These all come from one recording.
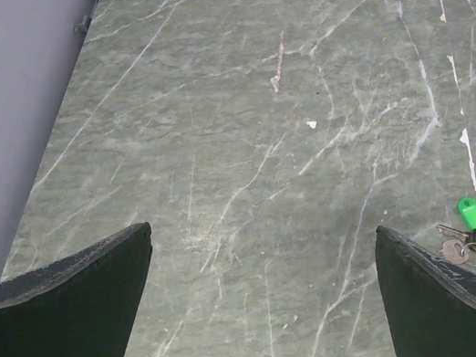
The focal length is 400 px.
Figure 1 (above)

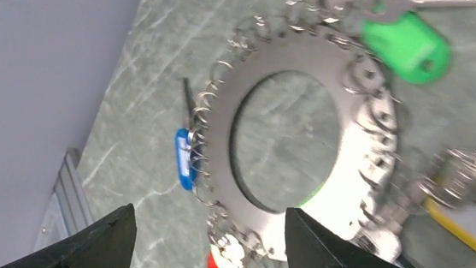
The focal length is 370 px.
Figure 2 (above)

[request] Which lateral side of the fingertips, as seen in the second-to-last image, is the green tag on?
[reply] right
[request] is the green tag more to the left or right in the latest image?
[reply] right
